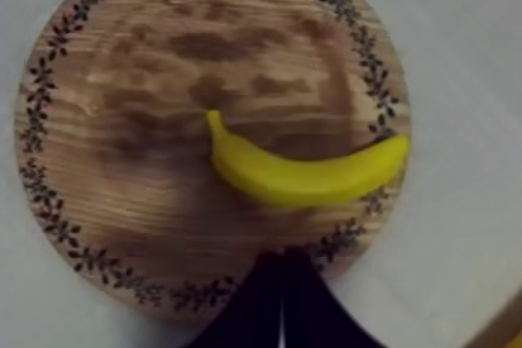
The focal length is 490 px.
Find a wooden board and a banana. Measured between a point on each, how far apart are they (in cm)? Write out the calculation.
Wooden board: at (116, 103), depth ≈ 34.8 cm
Banana: at (306, 176), depth ≈ 32.3 cm
Gap in the image plane ≈ 15.1 cm
Depth gap = 34.8 - 32.3 = 2.5 cm
Total distance = √(gap in the image plane² + depth gap²) = √(15.1² + 2.5²) = 15.3 cm
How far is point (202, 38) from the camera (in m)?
0.366
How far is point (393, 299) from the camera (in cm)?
35.8
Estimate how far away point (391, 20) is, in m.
0.392
